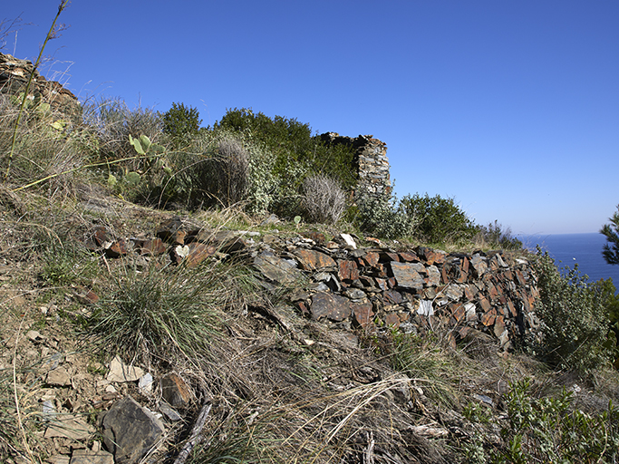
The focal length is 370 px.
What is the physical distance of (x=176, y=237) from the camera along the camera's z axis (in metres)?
3.26

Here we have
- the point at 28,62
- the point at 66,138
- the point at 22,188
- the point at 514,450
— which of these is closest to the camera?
the point at 514,450

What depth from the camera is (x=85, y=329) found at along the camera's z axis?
216 centimetres

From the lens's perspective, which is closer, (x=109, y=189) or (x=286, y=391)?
(x=286, y=391)

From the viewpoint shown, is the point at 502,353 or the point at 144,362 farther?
the point at 502,353

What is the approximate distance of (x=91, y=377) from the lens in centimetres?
194

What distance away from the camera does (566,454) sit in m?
1.92

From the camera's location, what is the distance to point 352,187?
296 inches

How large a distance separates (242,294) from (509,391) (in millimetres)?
2183

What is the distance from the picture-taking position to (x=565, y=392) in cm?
251

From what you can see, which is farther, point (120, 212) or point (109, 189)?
point (109, 189)

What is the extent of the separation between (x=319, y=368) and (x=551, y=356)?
486 cm

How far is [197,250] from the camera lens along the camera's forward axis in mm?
3083

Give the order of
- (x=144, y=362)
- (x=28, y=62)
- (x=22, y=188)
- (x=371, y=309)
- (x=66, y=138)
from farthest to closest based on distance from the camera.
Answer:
(x=28, y=62) > (x=66, y=138) > (x=371, y=309) > (x=22, y=188) > (x=144, y=362)

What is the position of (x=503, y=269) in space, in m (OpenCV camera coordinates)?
(3.31, 0.64, 6.40)

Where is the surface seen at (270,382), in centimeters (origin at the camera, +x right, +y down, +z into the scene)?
(-24, 93, 230)

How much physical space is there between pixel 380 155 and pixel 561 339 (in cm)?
581

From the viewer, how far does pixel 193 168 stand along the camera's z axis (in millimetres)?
5686

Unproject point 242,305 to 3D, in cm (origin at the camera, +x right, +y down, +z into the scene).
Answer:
(-51, 56, 283)

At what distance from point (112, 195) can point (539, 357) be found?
21.4 feet

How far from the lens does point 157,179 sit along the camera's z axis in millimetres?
5855

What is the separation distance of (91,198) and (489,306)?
5.36 m

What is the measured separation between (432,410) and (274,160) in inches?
177
